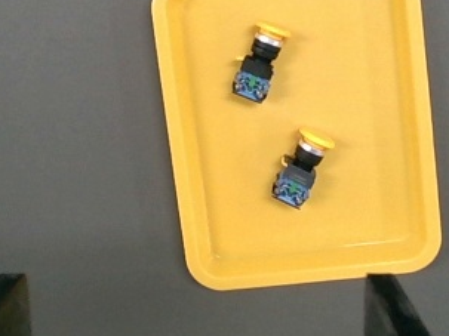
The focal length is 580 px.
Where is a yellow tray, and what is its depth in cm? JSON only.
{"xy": [348, 79], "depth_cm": 60.3}
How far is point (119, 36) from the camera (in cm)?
61.6
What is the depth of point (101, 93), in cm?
62.3
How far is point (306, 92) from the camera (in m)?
0.61
